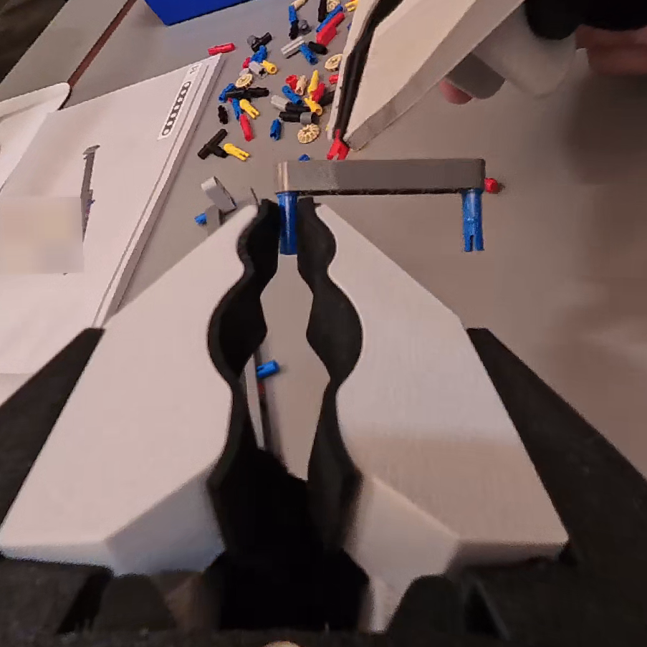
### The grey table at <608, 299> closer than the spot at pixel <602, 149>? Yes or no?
yes

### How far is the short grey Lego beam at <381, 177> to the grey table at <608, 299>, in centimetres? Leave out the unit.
9.4

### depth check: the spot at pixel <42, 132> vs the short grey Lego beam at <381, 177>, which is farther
spot at pixel <42, 132>

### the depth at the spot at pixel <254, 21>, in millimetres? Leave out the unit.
421

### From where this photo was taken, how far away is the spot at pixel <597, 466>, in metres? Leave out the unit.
0.078

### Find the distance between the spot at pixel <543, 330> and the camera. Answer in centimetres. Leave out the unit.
19.9

